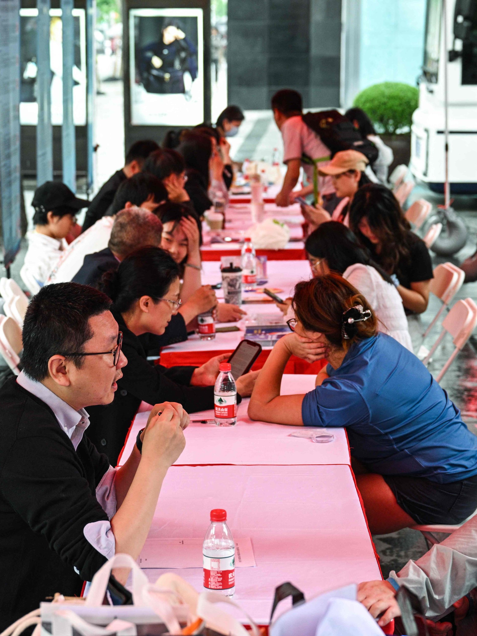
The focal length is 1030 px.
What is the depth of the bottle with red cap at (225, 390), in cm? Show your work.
Endpoints: (225, 362), (225, 426)
Physical span ≈ 21.7 cm
Span in pixels = 426 - 362 = 64 px
Depth = focal length · physical span / span in pixels = 1030 · 21.7 / 64 = 349.2 cm
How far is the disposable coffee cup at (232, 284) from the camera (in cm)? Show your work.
Endpoints: (231, 263), (235, 304)
Physical span ≈ 20.9 cm
Span in pixels = √((235 - 231)² + (304 - 263)²) = 41 px
Depth = focal length · physical span / span in pixels = 1030 · 20.9 / 41 = 525.0 cm
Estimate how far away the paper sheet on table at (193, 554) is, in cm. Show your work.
Endpoints: (139, 554), (253, 553)
Physical span ≈ 27.2 cm
Span in pixels = √((253 - 139)² + (554 - 553)²) = 114 px
Depth = focal length · physical span / span in pixels = 1030 · 27.2 / 114 = 245.8 cm
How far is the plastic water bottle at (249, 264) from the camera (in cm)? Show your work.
Endpoints: (247, 237), (246, 291)
Physical span ≈ 30.6 cm
Span in pixels = √((247 - 246)² + (291 - 237)²) = 54 px
Depth = focal length · physical span / span in pixels = 1030 · 30.6 / 54 = 583.7 cm
